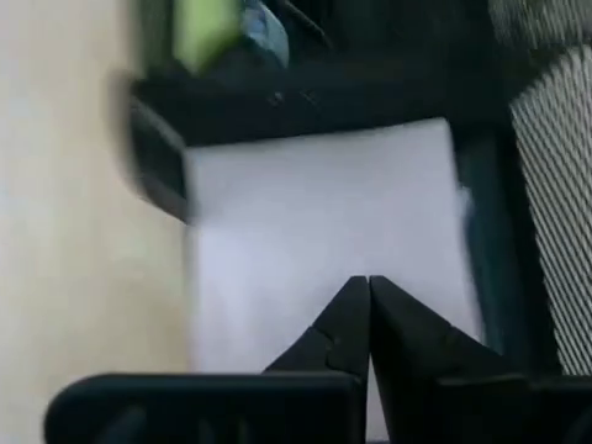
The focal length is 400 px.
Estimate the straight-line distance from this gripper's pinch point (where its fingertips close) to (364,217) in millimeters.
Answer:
23

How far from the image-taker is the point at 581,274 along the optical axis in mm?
118

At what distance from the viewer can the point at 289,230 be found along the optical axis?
0.120 metres

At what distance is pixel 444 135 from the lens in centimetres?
12.0

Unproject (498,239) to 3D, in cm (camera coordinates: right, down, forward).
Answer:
(6.4, 0.6, 12.2)

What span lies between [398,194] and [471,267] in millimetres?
32

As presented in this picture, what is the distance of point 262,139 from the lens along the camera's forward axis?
0.397ft

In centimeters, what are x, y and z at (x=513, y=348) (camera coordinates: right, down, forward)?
(6.6, 3.9, 11.6)

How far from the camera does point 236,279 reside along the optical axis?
119mm

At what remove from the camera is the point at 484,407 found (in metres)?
0.040

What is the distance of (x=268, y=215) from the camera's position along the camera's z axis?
121 mm

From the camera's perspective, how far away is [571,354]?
116 mm

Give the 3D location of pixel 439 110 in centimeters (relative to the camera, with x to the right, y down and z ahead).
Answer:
(4.3, -3.4, 11.7)

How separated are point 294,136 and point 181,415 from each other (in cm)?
9.6

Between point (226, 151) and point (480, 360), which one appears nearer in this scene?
point (480, 360)

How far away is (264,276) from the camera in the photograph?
0.119m

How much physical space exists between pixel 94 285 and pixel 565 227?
0.485 ft

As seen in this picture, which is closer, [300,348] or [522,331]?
[300,348]

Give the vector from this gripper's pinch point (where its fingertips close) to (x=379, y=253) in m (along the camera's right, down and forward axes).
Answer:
(0.006, -0.010, 0.010)

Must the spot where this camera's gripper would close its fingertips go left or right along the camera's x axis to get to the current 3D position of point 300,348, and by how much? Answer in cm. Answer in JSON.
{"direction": "left", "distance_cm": 1.8}

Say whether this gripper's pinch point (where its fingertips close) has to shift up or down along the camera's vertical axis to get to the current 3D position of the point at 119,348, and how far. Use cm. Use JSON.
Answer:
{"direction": "down", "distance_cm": 1.9}

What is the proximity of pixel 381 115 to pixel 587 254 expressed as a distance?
0.079 metres

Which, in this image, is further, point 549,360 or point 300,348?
point 549,360

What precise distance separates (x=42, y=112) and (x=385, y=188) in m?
0.112

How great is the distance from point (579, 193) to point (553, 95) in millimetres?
33
